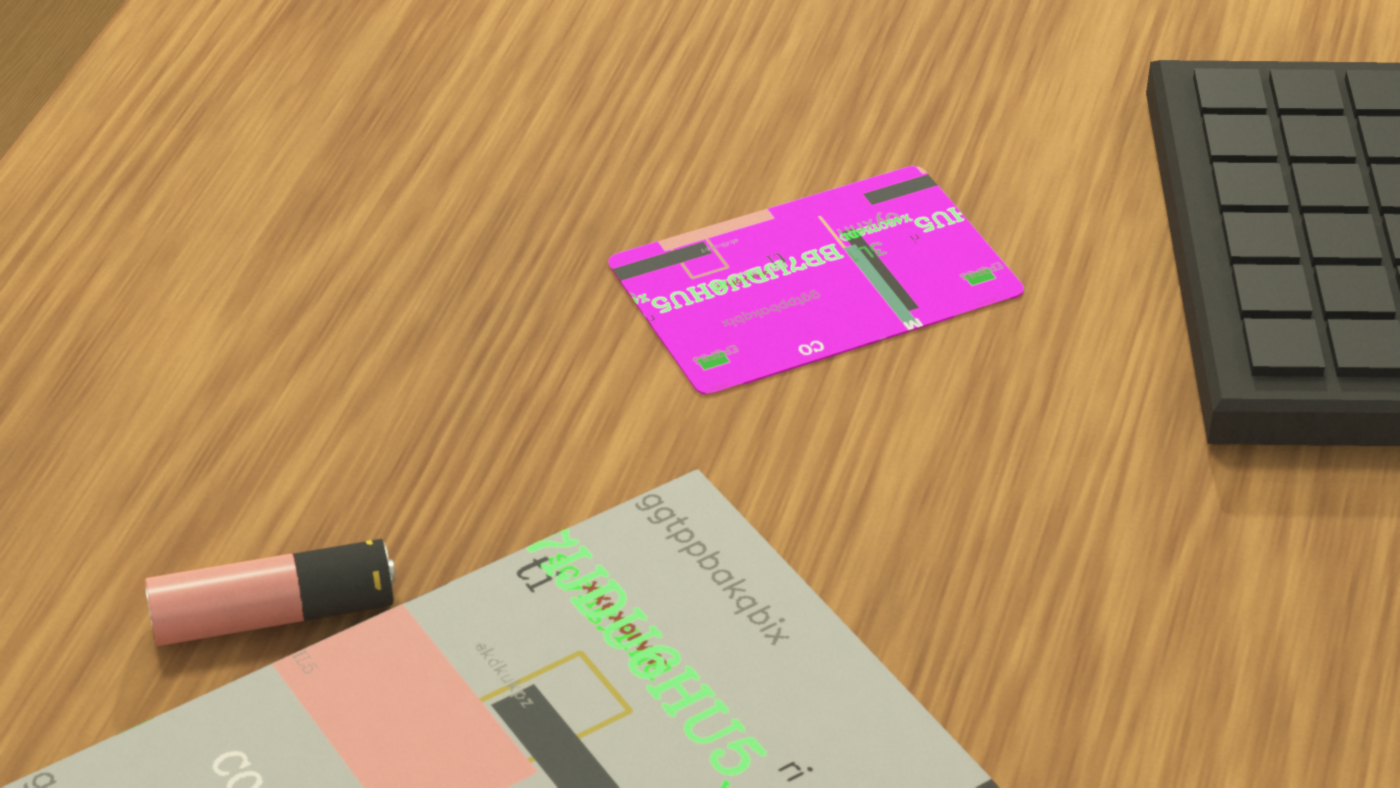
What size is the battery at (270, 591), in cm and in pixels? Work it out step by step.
True size ≈ 5.0 cm
Edges: (150, 612), (394, 570)
Apparent size = sqrt((394 - 150)^2 + (612 - 570)^2) = 248 px
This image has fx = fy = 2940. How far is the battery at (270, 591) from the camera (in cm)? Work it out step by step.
Depth = focal length * true size / apparent size = 2940 * 5.0 / 248 = 59.3 cm
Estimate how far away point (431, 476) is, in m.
0.650
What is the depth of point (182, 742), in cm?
55.5
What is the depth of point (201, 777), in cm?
54.9
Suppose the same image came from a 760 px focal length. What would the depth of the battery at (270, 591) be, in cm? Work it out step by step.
Depth = focal length * true size / apparent size = 760 * 5.0 / 248 = 15.3 cm
